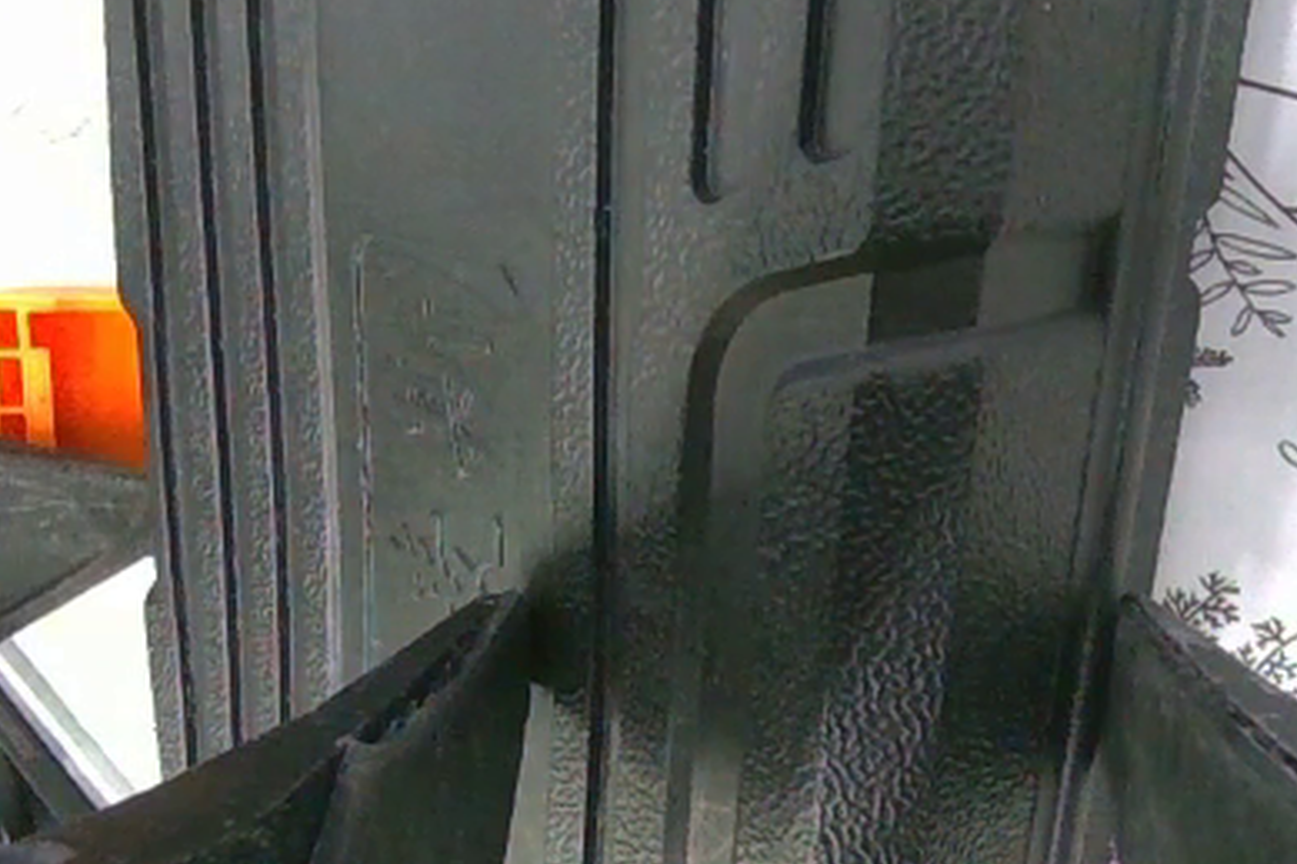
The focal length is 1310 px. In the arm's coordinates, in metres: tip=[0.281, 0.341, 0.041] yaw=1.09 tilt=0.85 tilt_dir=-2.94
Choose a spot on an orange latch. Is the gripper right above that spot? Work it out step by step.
Orange latch: at (65, 371)
Spot straight below the gripper: (816, 625)
Error right in the picture ≈ -0.129 m
Error up in the picture ≈ 0.020 m
Picture right, in the arm's axes = (cos(yaw), sin(yaw)) = (cos(1.09), sin(1.09)) = (0.462, 0.887)
Picture up, in the arm's axes = (-sin(yaw), cos(yaw)) = (-0.887, 0.462)
Move = error right × picture right + error up × picture up = -0.129 × (0.462, 0.887) + 0.020 × (-0.887, 0.462) = (-0.077, -0.105) m
New position = tip + move = (0.281, 0.341) + (-0.077, -0.105) = (0.204, 0.236) m
Length of the move = √((-0.077)² + (-0.105)²) = 0.130 m
Lined up (within 0.02 m)? 0.130 ≥ 0.02, so no
